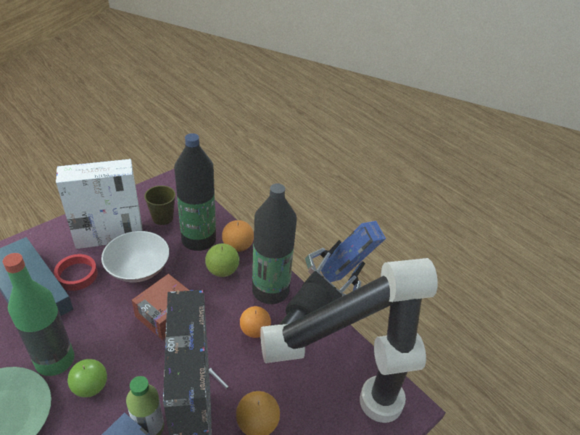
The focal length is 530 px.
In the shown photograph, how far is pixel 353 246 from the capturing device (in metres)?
1.145

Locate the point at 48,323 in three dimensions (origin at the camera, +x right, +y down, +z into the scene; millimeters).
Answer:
(-438, 193, 968)

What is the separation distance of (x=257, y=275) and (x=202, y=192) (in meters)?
0.225

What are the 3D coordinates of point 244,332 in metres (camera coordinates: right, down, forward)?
(-0.096, 0.244, 1.135)

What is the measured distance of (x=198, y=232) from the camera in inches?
50.78

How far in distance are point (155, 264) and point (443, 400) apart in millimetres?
1376

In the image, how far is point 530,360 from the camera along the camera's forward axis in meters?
2.264

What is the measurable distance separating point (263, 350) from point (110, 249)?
19.81 inches

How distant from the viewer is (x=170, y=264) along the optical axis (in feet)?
4.246

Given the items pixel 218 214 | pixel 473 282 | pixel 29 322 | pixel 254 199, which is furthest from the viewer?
pixel 254 199

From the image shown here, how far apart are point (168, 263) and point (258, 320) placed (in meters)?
0.306

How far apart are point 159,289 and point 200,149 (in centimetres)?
31.8

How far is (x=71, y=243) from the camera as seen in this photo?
132.4 cm

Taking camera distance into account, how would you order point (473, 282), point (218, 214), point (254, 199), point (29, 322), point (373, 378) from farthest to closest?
point (254, 199)
point (473, 282)
point (218, 214)
point (373, 378)
point (29, 322)

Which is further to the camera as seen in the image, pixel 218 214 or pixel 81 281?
pixel 218 214

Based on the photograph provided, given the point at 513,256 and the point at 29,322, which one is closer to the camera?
the point at 29,322

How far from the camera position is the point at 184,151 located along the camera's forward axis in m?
1.168

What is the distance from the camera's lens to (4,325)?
1.139 metres

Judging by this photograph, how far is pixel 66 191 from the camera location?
1.188m

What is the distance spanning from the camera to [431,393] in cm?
212.1

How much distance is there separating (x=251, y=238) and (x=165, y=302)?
10.95 inches

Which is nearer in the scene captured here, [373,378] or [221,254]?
[373,378]

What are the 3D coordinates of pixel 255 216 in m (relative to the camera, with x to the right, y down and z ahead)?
(-0.071, -0.002, 1.094)
